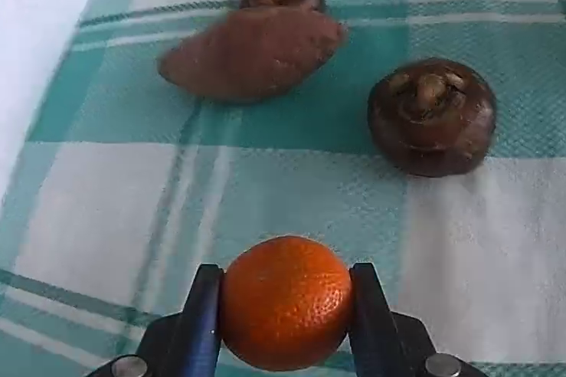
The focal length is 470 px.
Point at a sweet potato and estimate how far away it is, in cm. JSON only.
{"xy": [256, 54], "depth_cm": 18.3}
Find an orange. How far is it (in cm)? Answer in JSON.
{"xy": [286, 296], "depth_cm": 10.7}
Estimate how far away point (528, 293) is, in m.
0.135
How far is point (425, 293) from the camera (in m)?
0.146
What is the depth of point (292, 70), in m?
0.187
